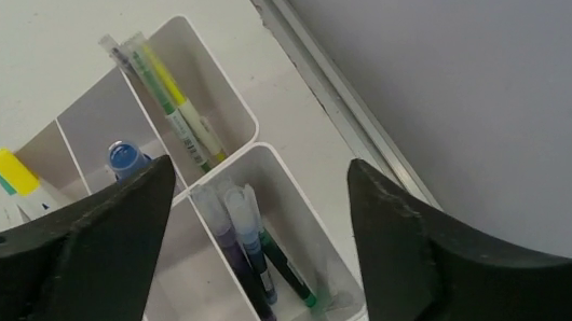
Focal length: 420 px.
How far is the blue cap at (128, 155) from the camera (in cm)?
21.0
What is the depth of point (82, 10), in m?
0.412
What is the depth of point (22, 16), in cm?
40.6
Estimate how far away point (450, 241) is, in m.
0.078
